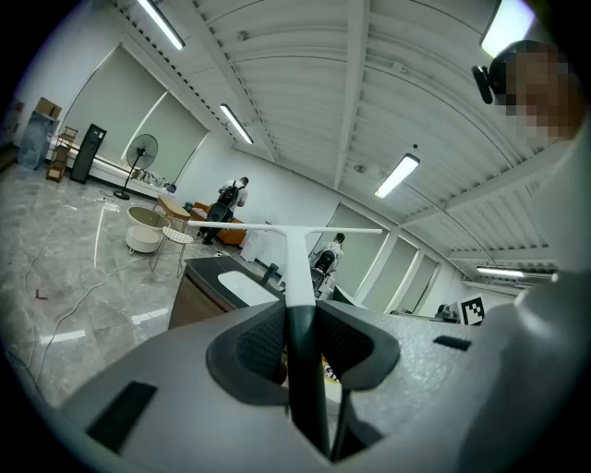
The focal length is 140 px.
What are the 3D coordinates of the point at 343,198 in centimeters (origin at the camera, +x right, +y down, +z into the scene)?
(116.4, -95.7, 349.7)

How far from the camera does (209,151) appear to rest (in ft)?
11.633

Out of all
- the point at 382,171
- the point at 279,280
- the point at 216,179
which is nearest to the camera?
the point at 382,171

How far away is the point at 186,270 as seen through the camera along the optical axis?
2.269 ft

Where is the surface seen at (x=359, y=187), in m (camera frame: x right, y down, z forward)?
(1.417, -1.084, 2.999)

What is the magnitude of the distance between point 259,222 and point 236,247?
97.1 centimetres

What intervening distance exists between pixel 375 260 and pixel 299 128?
3.431 metres

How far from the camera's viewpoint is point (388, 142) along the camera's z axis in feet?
4.803

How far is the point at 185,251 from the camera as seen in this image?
1952 millimetres

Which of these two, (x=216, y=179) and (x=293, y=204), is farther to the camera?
(x=216, y=179)

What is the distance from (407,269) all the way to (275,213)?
3832mm

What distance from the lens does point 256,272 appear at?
298.3cm

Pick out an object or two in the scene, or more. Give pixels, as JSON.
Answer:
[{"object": "squeegee", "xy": [296, 262]}]

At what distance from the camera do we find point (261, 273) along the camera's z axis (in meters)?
3.089

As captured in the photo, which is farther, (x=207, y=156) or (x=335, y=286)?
(x=207, y=156)

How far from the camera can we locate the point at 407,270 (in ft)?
10.065

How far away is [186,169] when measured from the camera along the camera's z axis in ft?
10.580

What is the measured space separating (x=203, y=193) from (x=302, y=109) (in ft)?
13.565
